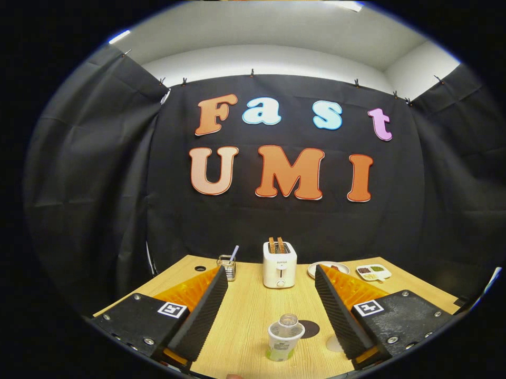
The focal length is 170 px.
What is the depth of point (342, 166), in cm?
88.7
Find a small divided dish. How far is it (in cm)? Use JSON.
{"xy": [373, 272], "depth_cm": 62.0}
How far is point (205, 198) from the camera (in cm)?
87.8
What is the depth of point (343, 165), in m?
0.888
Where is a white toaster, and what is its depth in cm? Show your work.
Position in the image: (279, 266)
Edge pixels: (262, 263), (297, 263)
Size in pixels = 297 - 262 = 35 px
Real size ~ 12.3 cm
Distance from the camera = focal length * real size / size in pixels = 170 * 12.3 / 35 = 59.7 cm
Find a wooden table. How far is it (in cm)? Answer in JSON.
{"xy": [246, 316], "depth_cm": 39.1}
